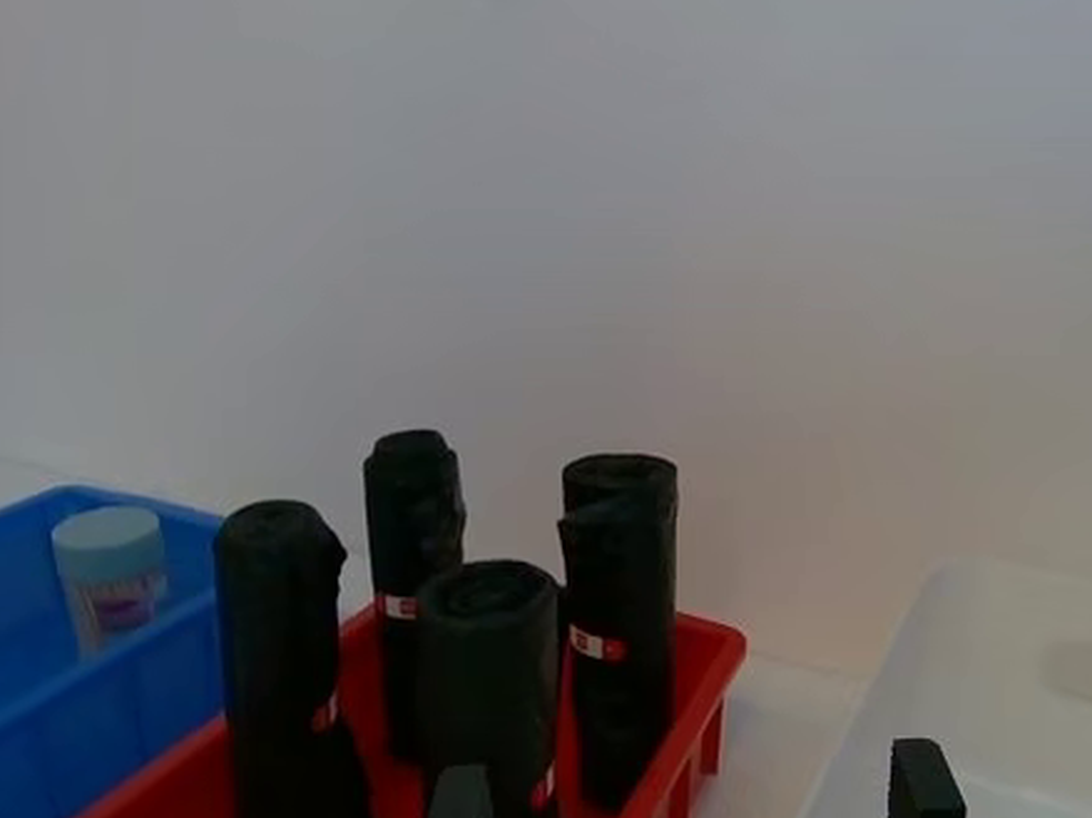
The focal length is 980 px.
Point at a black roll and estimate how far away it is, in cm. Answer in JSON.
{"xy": [299, 776], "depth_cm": 35.4}
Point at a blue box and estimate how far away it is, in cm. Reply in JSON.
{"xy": [6, 732], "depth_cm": 37.5}
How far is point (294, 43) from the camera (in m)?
0.556
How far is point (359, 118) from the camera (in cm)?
55.8
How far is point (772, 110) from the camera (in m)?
0.473
